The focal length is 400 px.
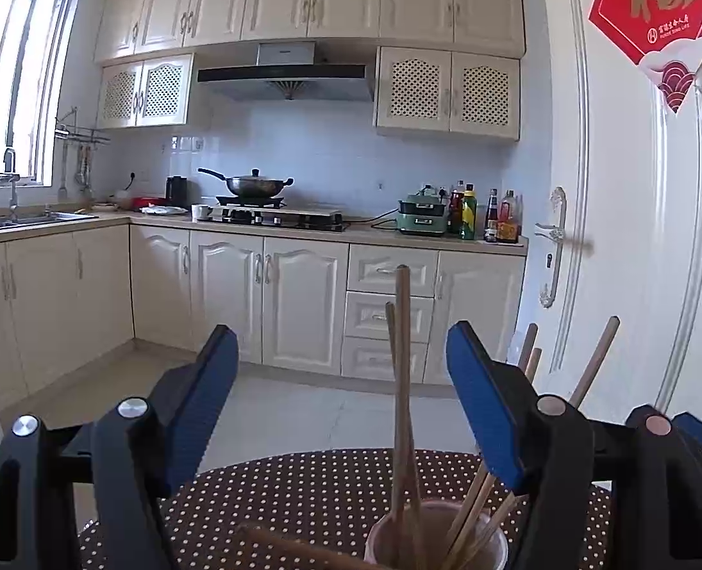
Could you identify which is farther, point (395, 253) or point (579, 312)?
point (395, 253)

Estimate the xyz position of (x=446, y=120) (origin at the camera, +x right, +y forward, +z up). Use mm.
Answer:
(473, 1788, 794)

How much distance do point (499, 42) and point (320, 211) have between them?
4.262 ft

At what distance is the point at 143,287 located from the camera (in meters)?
1.931

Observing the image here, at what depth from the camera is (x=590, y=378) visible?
0.184 meters

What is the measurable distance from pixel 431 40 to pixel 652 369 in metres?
1.736

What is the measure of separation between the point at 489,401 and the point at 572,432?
0.075 feet

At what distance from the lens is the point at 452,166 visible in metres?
2.055

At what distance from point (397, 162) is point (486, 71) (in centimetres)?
69.9

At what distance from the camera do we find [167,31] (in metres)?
1.732

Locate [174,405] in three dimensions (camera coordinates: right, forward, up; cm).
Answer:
(-3.9, 8.0, -2.8)

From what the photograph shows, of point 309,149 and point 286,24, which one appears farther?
point 309,149

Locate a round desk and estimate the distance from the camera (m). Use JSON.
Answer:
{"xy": [275, 512], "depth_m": 0.325}

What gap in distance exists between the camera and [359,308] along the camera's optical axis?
5.891 feet

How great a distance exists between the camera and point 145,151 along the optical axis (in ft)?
7.470

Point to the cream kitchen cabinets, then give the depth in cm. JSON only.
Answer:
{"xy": [237, 300], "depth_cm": 186.8}

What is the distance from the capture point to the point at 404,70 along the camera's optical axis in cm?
174.8

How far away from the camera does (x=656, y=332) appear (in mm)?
435

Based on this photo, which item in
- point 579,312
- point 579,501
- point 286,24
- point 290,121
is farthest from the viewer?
point 290,121
